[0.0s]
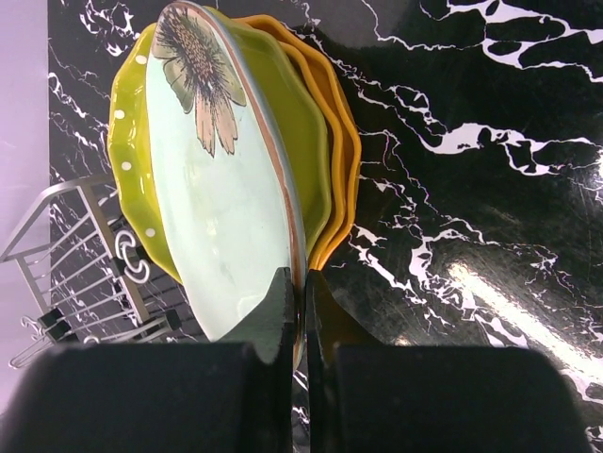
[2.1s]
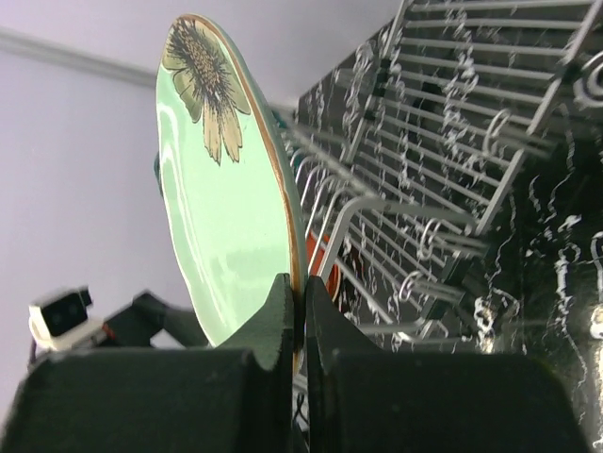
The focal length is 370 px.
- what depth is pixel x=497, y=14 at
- 0.483 m
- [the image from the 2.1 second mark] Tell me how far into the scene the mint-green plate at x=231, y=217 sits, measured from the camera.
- 0.198 m
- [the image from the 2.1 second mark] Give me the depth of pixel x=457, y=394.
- 0.031 m
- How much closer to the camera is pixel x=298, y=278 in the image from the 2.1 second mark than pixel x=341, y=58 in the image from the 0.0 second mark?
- 0.106 m
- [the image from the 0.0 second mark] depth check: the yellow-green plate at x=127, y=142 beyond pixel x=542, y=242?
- yes
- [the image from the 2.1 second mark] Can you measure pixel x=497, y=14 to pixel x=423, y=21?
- 0.147 m
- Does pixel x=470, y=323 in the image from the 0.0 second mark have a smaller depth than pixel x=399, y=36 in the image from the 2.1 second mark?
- yes
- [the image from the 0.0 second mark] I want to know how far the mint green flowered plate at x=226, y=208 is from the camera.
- 0.202 m
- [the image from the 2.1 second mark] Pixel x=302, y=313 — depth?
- 0.097 m
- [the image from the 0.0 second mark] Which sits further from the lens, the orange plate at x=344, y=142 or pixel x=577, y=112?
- the orange plate at x=344, y=142
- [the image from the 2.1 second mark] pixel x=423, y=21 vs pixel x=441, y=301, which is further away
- pixel x=423, y=21
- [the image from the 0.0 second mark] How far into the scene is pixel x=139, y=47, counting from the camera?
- 0.247 m
